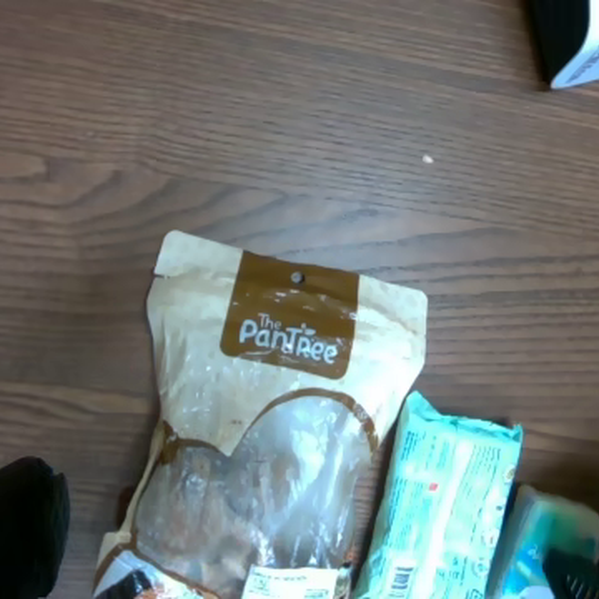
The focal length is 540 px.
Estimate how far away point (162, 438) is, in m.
0.273
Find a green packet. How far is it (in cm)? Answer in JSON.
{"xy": [455, 458], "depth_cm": 30.4}
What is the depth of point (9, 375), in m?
0.289
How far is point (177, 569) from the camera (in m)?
0.281
